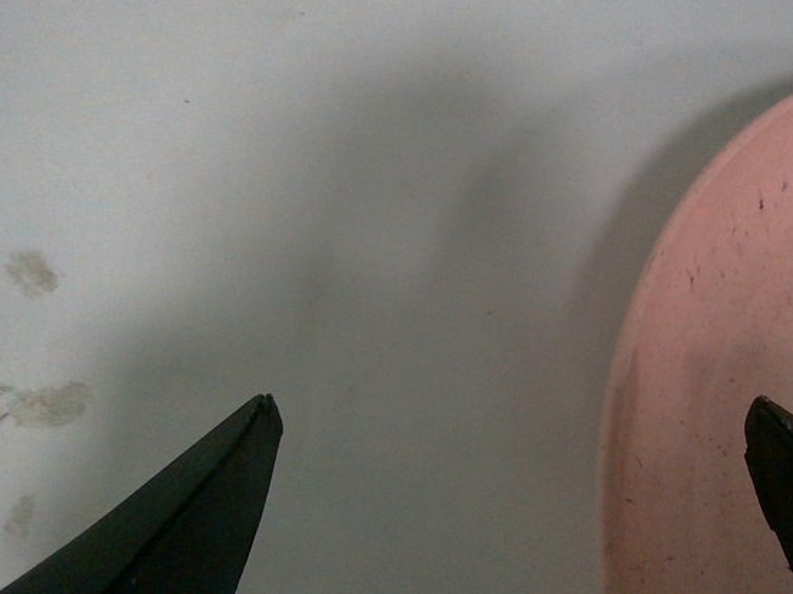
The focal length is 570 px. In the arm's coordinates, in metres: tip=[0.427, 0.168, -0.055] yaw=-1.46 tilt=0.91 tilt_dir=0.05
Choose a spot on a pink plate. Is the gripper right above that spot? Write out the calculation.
Pink plate: pixel (772, 292)
Where the gripper would land: (474, 424)
Gap right in the picture: about 0.072 m
Gap up in the picture: about 0.032 m
Picture right, in the arm's axes = (cos(yaw), sin(yaw)) = (cos(-1.46), sin(-1.46)) = (0.111, -0.994)
Picture up, in the arm's axes = (-sin(yaw), cos(yaw)) = (0.994, 0.111)
Move = gap right * picture right + gap up * picture up = 0.072 * (0.111, -0.994) + 0.032 * (0.994, 0.111) = (0.040, -0.068) m
Target = tip + move = (0.427, 0.168) + (0.040, -0.068) = (0.467, 0.100) m
Length of the move = sqrt(0.040^2 + (-0.068)^2) = 0.079 m
Lined up (within 0.02 m)? 0.079 >= 0.02, so no
